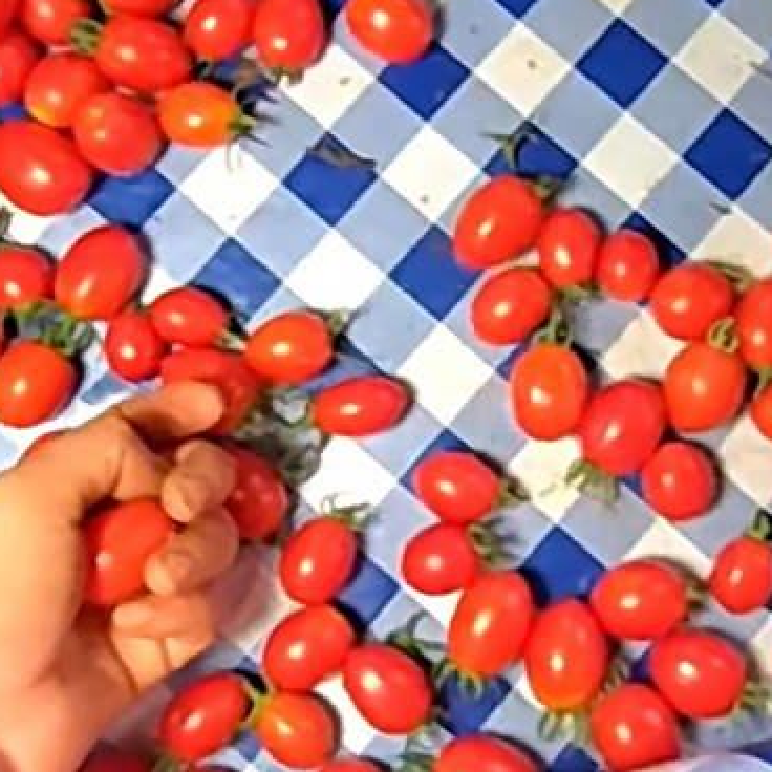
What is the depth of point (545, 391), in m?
0.42
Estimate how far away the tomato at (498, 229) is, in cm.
43.8
